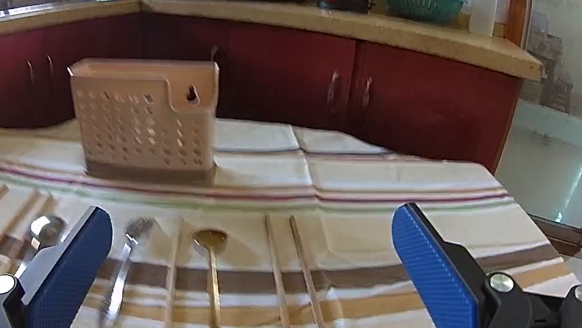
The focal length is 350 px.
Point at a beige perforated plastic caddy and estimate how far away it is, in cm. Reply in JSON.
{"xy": [147, 120], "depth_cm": 41.1}
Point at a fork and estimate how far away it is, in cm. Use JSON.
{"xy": [122, 273], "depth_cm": 29.3}
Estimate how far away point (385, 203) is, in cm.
42.4
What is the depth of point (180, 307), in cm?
26.6
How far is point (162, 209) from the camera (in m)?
0.393
